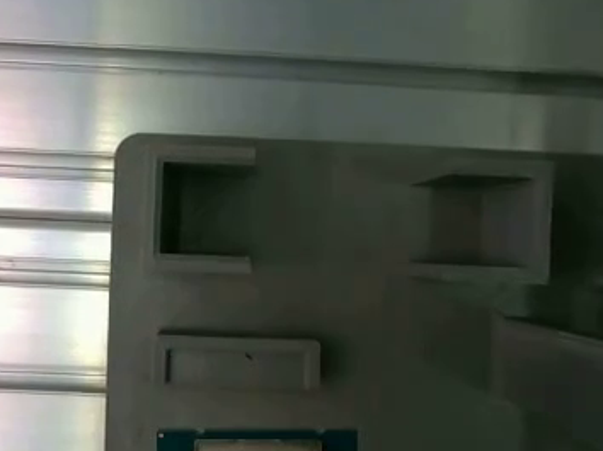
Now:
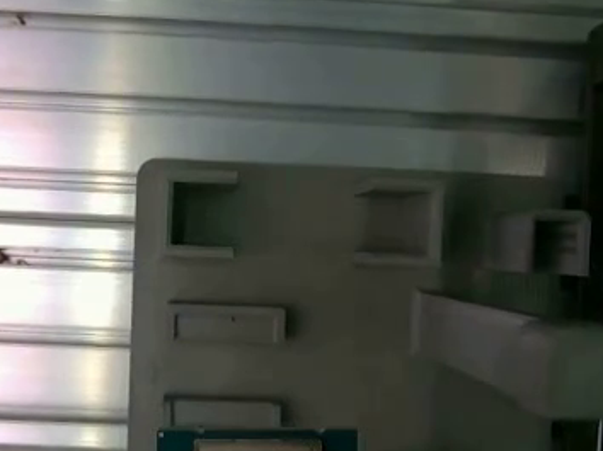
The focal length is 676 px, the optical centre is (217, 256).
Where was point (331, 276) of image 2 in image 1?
[383, 296]
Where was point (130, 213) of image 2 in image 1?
[107, 209]
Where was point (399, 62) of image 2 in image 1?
[475, 3]
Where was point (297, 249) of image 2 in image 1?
[336, 258]
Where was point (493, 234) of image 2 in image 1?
out of view
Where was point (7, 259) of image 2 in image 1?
out of view
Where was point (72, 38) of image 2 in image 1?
out of view
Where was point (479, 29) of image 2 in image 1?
out of view
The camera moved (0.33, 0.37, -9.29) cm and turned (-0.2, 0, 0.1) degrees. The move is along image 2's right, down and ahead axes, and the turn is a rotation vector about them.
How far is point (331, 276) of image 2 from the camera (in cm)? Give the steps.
In image 1: (383, 296)
Lens distortion: small
Without the rotation = (383, 296) rotated by (0.2, 0, -0.1) degrees = (383, 293)
Shift in x = 383 − 331 = 52 px
Pixels from centre = 383 − 217 = 166 px
Depth = (focal length × move right − pixels from centre × move ahead) ÷ shift = (676 × 0.33 − 166 × (-9.29)) ÷ 52 = (223.08 − (-1542.14)) ÷ 52 = 1765.22 ÷ 52 = 33.9 cm
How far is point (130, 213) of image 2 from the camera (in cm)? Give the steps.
In image 1: (107, 209)
Lens distortion: small
Without the rotation = (107, 209) rotated by (0.2, 0, -0.1) degrees = (107, 207)
Shift in x = 107 − 130 = -23 px
Pixels from centre = 107 − 217 = -110 px
Depth = (focal length × move right − pixels from centre × move ahead) ÷ shift = (676 × 0.33 − (-110) × (-9.29)) ÷ (-23) = (223.08 − 1021.9) ÷ (-23) = -798.82 ÷ (-23) = 34.7 cm
